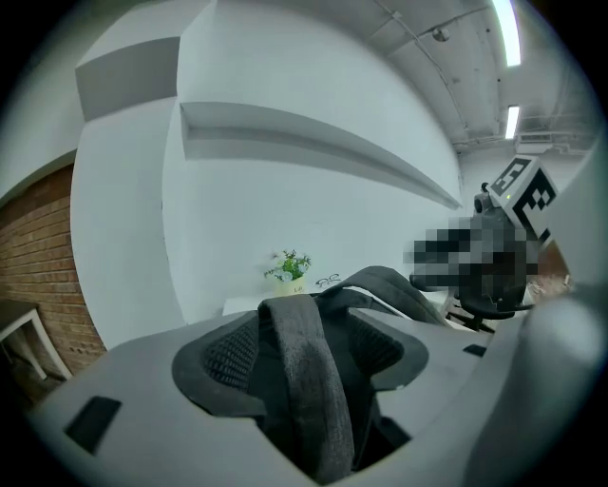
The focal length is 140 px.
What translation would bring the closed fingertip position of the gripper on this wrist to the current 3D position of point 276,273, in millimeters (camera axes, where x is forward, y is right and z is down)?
(402, -107, 55)

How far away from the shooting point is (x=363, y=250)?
2.991ft

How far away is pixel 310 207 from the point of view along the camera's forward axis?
69.8cm

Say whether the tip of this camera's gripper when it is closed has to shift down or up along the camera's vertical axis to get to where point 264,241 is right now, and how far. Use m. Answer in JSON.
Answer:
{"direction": "up", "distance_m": 0.065}

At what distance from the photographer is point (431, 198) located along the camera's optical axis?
1.48 metres

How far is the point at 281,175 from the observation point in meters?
0.61

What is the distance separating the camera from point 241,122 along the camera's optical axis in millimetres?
460

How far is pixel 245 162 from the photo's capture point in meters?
0.54

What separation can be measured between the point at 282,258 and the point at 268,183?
0.34 metres

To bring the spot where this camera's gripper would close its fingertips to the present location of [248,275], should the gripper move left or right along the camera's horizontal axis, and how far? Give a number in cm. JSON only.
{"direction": "left", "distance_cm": 25.2}

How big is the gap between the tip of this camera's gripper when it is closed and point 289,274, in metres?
0.40

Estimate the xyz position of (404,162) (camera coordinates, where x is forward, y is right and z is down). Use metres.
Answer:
(0.847, 0.733, -0.599)

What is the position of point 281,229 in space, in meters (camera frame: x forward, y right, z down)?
(0.645, -0.102, -0.064)

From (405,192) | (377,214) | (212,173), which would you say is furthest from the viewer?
(405,192)

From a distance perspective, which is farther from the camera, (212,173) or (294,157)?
(294,157)

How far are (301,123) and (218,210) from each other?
1.670 feet

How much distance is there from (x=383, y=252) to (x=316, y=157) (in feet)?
2.70

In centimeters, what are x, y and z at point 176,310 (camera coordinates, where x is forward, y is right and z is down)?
(33.7, -39.9, 20.9)

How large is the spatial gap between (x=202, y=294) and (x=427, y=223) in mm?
2184

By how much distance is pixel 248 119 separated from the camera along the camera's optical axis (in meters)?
0.45

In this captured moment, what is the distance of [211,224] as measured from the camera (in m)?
0.51

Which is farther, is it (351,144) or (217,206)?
(351,144)

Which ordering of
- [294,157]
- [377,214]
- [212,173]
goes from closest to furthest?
[212,173]
[294,157]
[377,214]

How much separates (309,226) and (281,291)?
33.7 centimetres

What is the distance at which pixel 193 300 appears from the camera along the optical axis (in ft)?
1.51

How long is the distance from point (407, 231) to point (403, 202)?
0.923 ft

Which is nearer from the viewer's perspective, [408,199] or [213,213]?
[213,213]
